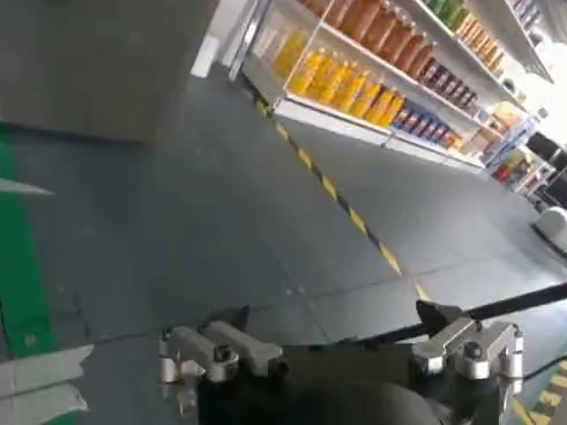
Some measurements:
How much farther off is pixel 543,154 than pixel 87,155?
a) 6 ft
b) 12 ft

b

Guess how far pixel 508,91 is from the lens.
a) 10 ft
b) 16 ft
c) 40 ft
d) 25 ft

a

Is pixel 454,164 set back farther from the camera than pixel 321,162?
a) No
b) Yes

b

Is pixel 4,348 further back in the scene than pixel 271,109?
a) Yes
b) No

b

